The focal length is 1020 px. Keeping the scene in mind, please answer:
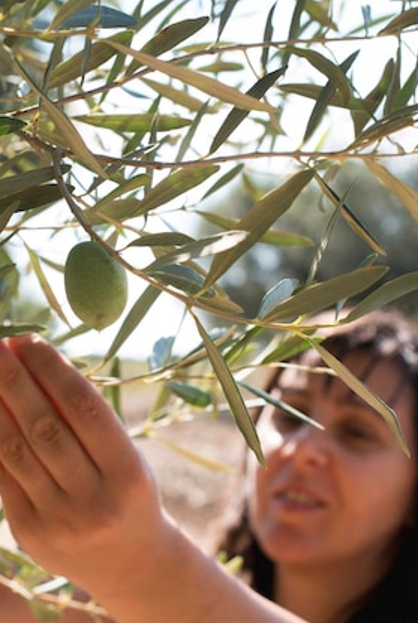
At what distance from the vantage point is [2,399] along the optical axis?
527 mm

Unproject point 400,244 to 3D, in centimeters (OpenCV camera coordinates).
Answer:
(240, -83, 1287)

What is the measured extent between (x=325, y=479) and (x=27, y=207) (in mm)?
1059

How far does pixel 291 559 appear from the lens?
1324 millimetres

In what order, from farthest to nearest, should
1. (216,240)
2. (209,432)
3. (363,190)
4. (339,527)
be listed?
(363,190), (209,432), (339,527), (216,240)

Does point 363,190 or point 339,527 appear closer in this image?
point 339,527

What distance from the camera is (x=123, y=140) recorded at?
20.3 inches

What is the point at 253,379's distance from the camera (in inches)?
106

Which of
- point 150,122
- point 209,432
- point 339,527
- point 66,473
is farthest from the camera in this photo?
point 209,432

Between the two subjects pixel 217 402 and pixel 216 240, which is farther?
pixel 217 402

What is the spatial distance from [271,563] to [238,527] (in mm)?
94

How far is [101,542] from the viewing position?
59 cm

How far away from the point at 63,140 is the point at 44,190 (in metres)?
0.03

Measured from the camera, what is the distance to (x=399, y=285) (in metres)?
0.39

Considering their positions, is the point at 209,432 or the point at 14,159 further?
the point at 209,432

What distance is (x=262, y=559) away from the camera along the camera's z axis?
1682 millimetres

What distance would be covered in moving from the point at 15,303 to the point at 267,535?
2.52 ft

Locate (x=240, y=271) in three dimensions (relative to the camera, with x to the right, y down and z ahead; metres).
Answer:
(0.41, -0.52, 13.35)

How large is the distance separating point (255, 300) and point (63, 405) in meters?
12.8

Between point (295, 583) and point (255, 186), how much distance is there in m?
0.98

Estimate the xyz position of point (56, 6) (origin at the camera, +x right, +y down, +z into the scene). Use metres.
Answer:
(-0.09, -0.17, 0.57)

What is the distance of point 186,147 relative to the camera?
0.44 m

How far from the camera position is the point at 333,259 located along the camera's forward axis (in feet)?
41.0
